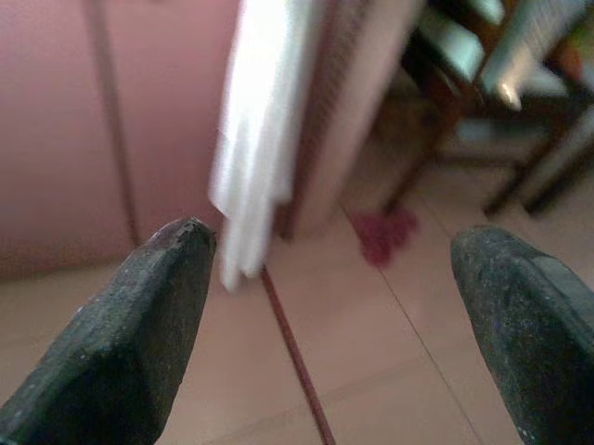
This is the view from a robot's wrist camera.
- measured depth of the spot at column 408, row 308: 984mm
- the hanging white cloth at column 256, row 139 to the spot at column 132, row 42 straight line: 212mm
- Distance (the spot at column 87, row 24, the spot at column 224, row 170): 261mm
